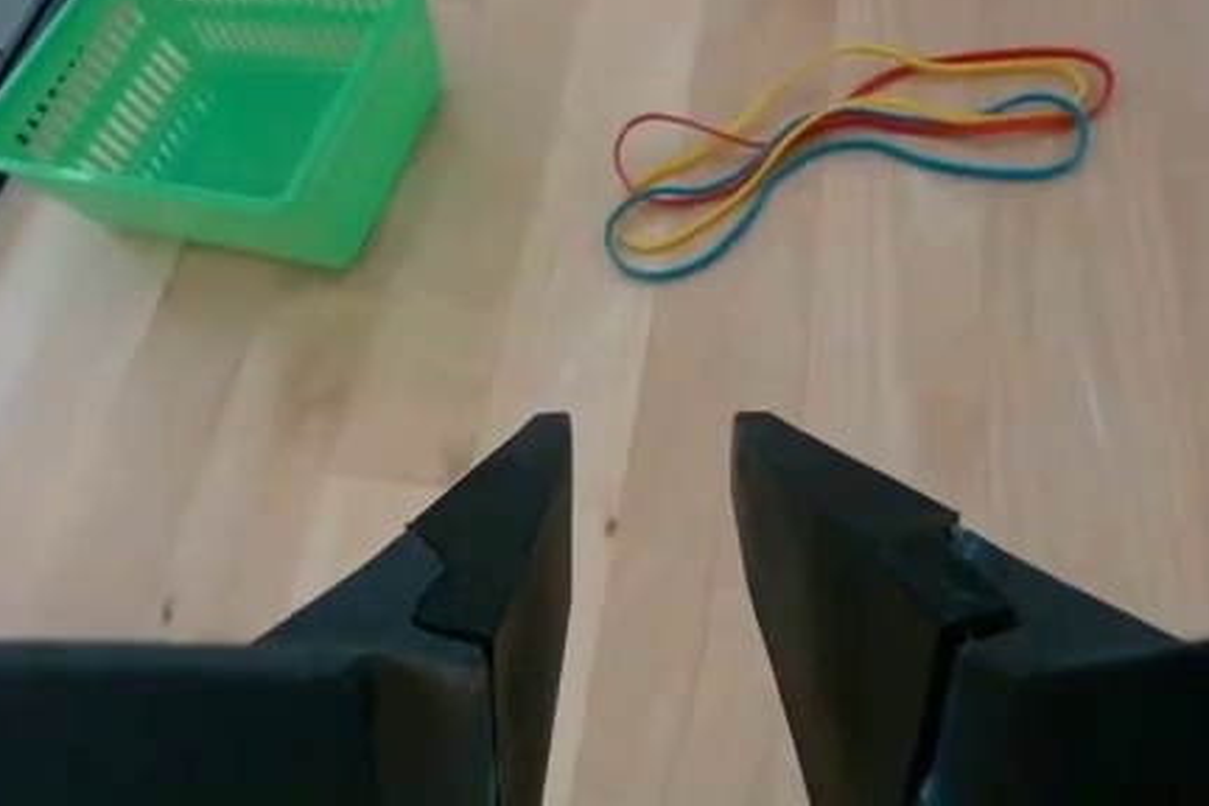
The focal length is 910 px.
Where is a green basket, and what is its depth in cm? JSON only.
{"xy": [211, 90], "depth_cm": 38.6}
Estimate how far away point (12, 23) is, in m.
2.20
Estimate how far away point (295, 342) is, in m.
0.31
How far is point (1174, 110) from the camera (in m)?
0.26
